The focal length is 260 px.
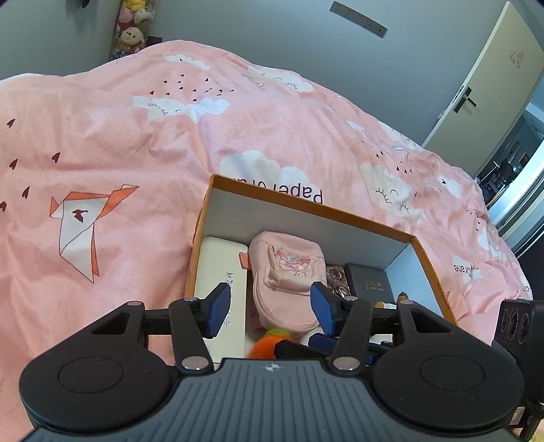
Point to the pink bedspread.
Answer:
(319, 196)

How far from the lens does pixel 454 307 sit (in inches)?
15.02

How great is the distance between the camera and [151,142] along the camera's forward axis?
0.349 m

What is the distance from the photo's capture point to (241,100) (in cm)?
47.2

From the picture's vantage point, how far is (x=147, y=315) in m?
0.086

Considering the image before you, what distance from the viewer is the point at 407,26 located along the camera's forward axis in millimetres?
1255

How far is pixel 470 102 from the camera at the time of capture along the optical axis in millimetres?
1447

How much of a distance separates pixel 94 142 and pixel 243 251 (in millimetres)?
256

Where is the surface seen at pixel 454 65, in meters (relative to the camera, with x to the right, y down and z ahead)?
(1.426, -1.229, 1.352)

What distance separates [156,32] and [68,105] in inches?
69.01

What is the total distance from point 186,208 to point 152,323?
251 mm

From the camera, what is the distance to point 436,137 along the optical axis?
172.6 centimetres

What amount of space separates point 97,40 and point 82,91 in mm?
1511

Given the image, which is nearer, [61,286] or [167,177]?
[61,286]

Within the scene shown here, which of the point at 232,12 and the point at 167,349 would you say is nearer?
the point at 167,349

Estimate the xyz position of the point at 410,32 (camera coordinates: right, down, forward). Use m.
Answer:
(1.000, -1.373, 1.286)

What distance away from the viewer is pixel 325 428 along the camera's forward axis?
0.038m

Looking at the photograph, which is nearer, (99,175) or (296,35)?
(99,175)
